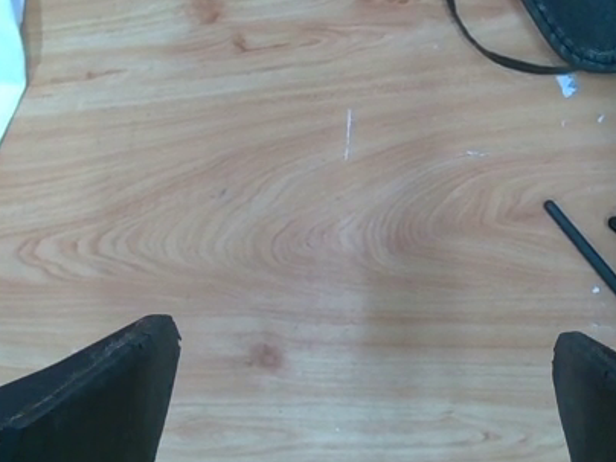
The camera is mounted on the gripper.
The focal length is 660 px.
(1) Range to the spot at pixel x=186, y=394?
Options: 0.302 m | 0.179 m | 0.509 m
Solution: 0.302 m
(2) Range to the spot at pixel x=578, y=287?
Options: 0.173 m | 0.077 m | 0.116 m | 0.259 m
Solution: 0.259 m
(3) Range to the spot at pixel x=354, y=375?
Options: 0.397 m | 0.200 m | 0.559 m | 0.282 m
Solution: 0.282 m
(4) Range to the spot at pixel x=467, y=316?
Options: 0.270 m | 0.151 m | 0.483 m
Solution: 0.270 m
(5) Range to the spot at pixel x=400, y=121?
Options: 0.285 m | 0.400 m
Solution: 0.285 m
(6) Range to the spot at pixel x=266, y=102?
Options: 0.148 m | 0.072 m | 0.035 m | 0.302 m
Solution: 0.302 m
